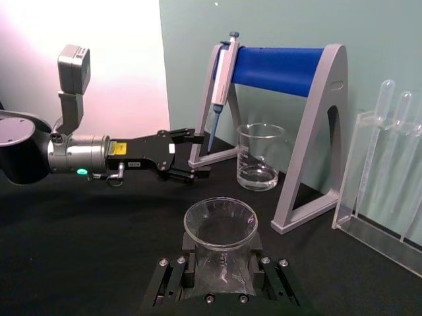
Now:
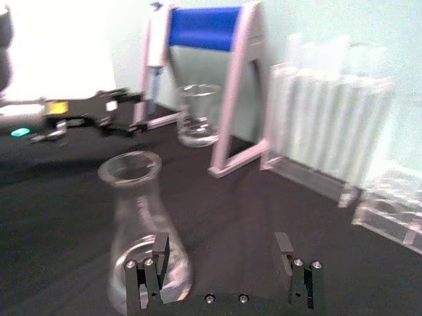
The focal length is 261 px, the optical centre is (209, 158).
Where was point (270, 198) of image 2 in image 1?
[346, 270]
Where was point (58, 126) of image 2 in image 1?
[119, 168]
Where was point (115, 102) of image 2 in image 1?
[175, 143]
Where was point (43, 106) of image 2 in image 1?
[106, 147]
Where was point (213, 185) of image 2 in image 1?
[277, 243]
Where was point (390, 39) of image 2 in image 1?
out of view
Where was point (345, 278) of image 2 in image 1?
out of view
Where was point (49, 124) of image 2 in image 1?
[109, 164]
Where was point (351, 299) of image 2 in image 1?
out of view
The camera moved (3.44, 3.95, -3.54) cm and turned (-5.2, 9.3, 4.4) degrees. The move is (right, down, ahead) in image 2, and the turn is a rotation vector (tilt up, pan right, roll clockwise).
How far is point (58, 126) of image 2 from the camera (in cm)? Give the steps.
Same point in image 1: (119, 168)
Lens distortion: small
With the camera's turn undone = (119, 168) rotated by (5.2, -9.3, -4.4) degrees = (69, 153)
Disparity in y = 153 - 126 = 27 px
Pixels from centre = 153 - 158 = -5 px
Depth = (focal length * move down - pixels from centre * move ahead) / disparity = (261 * 3.95 - (-5) * (-3.54)) / 27 = (1030.95 - 17.7) / 27 = 1013.25 / 27 = 37.5 cm
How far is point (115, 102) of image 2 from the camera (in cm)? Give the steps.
Same point in image 1: (175, 143)
Lens distortion: small
With the camera's turn undone = (175, 143) rotated by (5.2, -9.3, -4.4) degrees = (128, 123)
Disparity in y = 123 - 102 = 21 px
Pixels from centre = 123 - 158 = -35 px
Depth = (focal length * move down - pixels from centre * move ahead) / disparity = (261 * 3.95 - (-35) * (-3.54)) / 21 = (1030.95 - 123.9) / 21 = 907.05 / 21 = 43.2 cm
